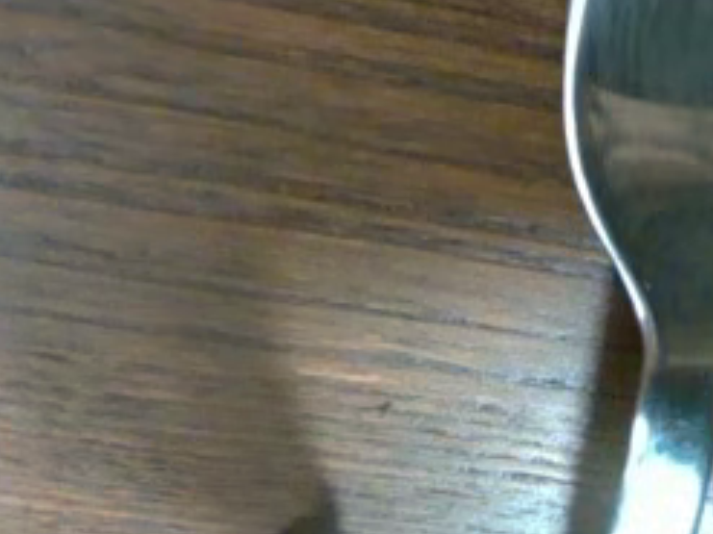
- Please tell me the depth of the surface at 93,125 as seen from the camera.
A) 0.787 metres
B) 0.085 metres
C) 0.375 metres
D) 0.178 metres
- B
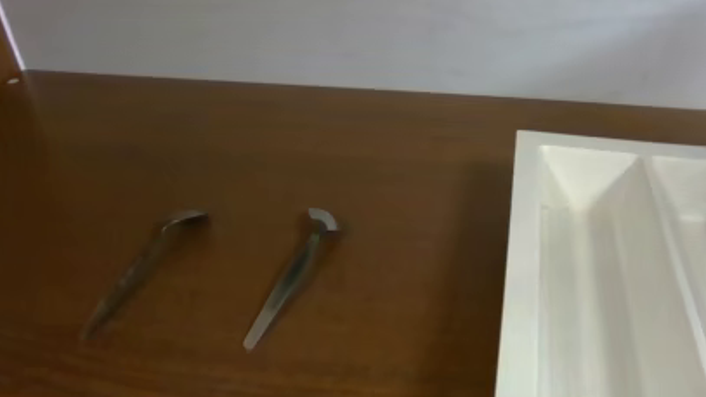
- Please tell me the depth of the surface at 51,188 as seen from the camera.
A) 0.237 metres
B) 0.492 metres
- B
